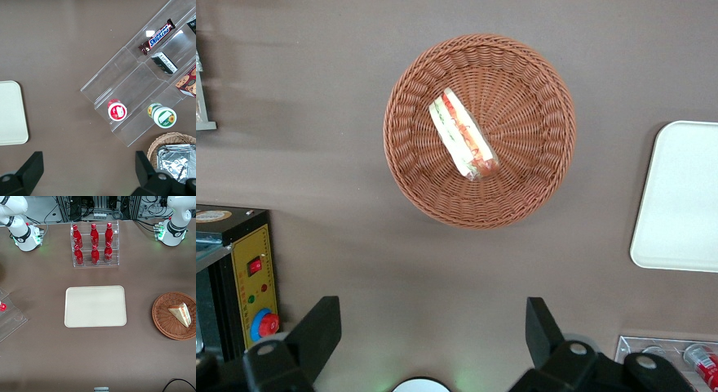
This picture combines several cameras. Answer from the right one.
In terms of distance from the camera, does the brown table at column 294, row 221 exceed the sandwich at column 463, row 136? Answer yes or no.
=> Yes
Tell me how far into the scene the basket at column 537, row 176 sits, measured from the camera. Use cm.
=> 52.2
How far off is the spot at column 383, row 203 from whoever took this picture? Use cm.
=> 57.6
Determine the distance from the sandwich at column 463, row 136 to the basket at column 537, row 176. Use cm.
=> 15.8
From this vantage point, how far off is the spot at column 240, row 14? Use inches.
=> 19.6
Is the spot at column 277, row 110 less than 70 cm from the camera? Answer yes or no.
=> Yes
